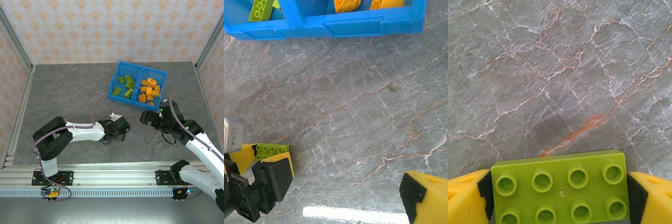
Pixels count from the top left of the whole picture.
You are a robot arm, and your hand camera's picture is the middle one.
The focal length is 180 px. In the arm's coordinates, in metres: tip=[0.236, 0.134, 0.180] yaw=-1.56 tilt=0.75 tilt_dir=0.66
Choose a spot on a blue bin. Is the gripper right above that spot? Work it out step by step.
Blue bin: at (353, 25)
Spot straight below the gripper: (376, 150)
Gap right in the image ≈ -0.011 m
Gap up in the image ≈ 0.151 m
Image right, in the arm's axes = (cos(yaw), sin(yaw)) = (cos(-1.56), sin(-1.56)) = (0.011, -1.000)
Image up, in the arm's axes = (-sin(yaw), cos(yaw)) = (1.000, 0.011)
Move = gap right * image right + gap up * image up = -0.011 * (0.011, -1.000) + 0.151 * (1.000, 0.011) = (0.151, 0.013) m
Target = tip + move = (0.236, 0.134) + (0.151, 0.013) = (0.387, 0.147) m
Distance to move = sqrt(0.151^2 + 0.013^2) = 0.152 m
Lined up (within 0.02 m)? 0.152 >= 0.02, so no
